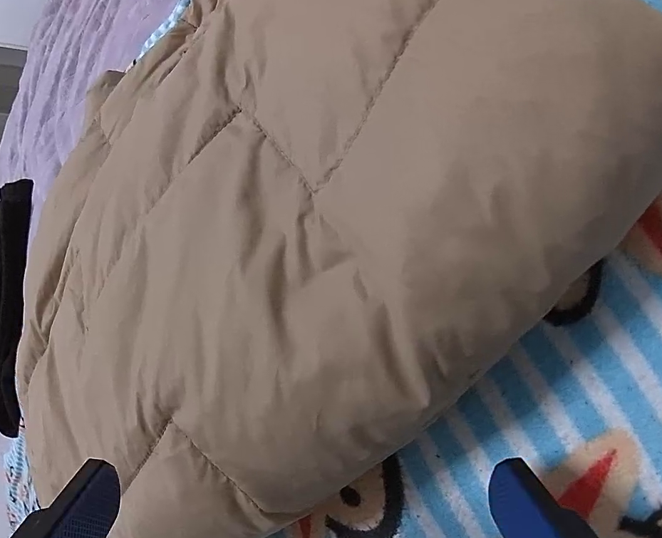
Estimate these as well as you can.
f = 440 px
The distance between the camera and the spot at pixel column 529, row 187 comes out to 8.0 centimeters.
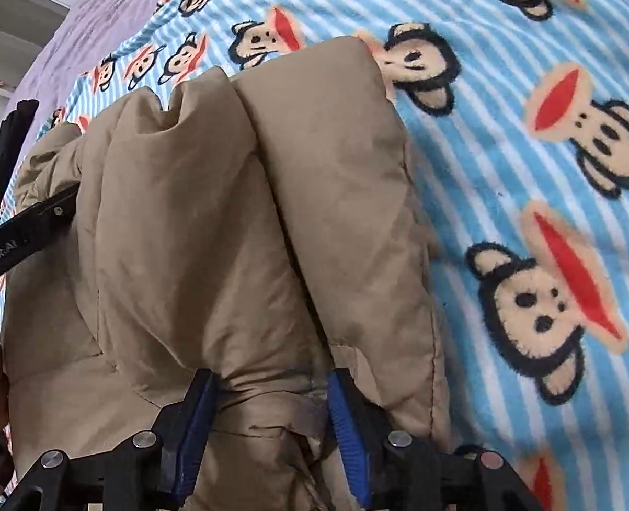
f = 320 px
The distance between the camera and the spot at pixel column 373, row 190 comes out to 9.7 centimeters.
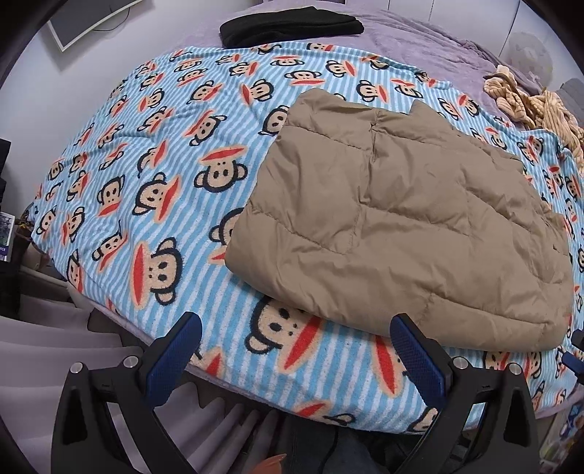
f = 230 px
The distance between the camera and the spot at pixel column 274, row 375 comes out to 18.5 centimeters.
